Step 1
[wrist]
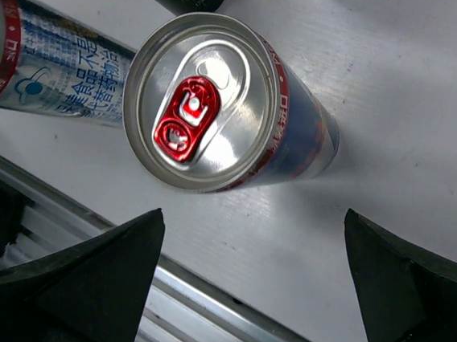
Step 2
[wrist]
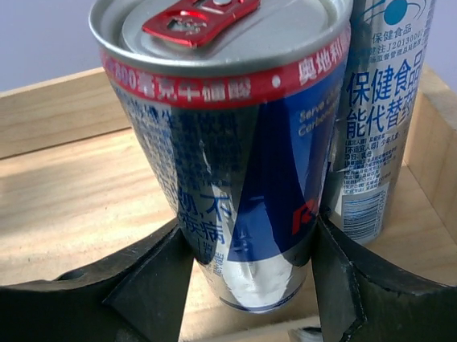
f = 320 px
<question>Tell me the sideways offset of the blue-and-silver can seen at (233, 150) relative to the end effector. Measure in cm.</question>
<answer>left by 0.1</answer>
